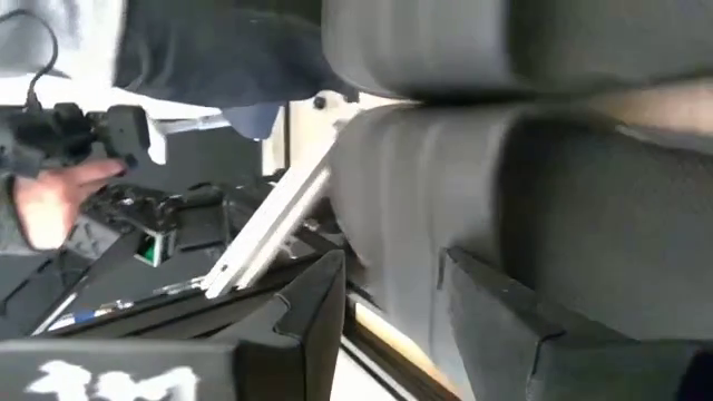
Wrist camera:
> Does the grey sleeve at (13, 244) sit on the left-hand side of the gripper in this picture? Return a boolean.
True
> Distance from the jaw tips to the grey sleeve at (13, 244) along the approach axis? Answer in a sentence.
That'd be 18.7 centimeters.
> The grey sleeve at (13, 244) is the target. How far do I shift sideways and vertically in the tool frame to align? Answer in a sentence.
Move 31.6 centimeters to the left and 9.0 centimeters down.
